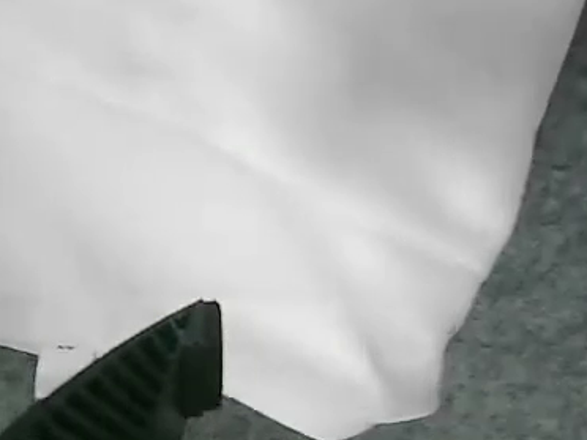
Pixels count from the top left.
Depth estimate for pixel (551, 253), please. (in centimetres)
19.1

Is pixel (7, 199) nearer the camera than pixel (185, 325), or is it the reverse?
pixel (185, 325)

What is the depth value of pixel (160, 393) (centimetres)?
10.6

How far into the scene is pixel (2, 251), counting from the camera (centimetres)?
19.6

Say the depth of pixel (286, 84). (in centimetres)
17.8

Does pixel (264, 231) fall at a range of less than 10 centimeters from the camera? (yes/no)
no

